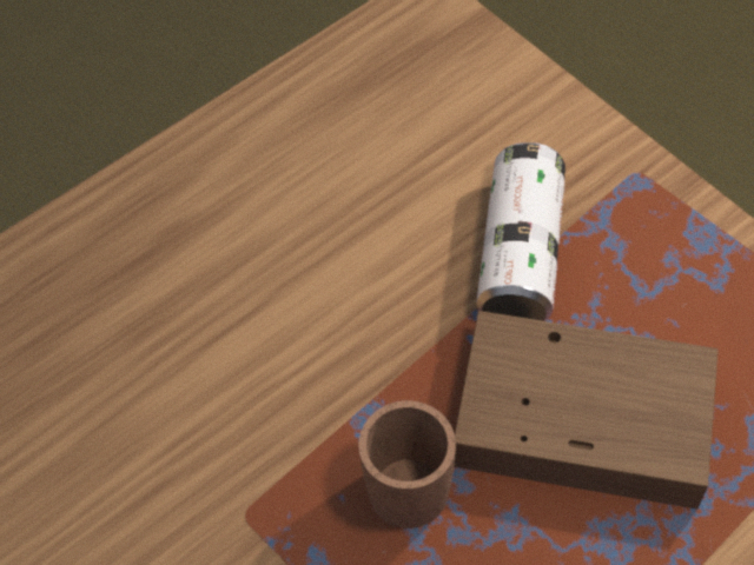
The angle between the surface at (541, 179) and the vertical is 70°.
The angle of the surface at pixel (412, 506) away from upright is 2°.
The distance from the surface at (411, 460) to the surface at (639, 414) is 153 mm.
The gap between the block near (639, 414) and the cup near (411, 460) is 5 mm.
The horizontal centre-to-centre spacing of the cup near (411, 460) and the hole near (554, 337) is 138 mm.
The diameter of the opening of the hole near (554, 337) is 9 mm.
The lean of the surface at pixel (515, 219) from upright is 77°.
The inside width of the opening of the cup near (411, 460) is 50 mm.
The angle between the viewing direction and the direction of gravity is 33°.
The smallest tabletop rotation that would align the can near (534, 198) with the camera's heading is 12°.
